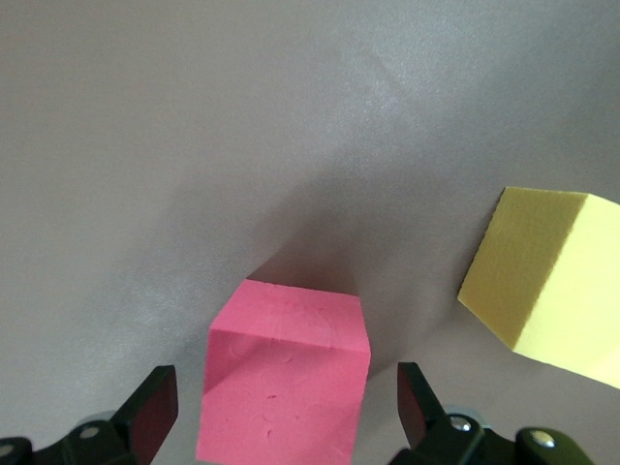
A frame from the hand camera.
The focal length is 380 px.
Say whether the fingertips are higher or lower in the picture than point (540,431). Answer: The fingertips are higher in the picture.
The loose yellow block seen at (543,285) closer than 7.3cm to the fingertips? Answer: No.
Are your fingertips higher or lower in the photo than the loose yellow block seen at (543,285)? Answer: In the photo, the fingertips appear lower than the loose yellow block seen at (543,285).
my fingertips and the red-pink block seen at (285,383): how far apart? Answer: 2.3cm away.
